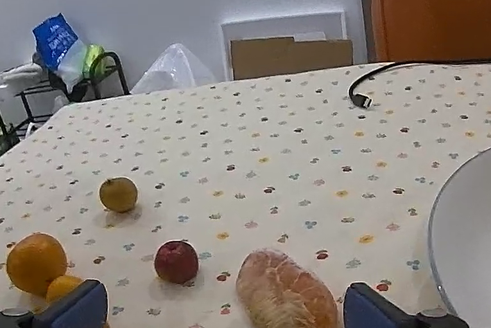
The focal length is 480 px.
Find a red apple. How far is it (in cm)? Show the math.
Location: (176, 264)
Opposite edges: (154, 262), (198, 262)
Apparent span = 198 - 154 = 44 px
True span ≈ 2.5 cm
Distance from the camera = focal length × true span / apparent span = 480 × 2.5 / 44 = 27.3 cm
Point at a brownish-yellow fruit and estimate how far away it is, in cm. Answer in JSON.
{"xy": [119, 193], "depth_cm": 34.3}
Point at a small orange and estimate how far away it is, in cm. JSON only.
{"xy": [36, 260], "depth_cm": 27.1}
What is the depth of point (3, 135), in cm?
211.5
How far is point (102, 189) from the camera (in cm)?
34.6
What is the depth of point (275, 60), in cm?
169.7
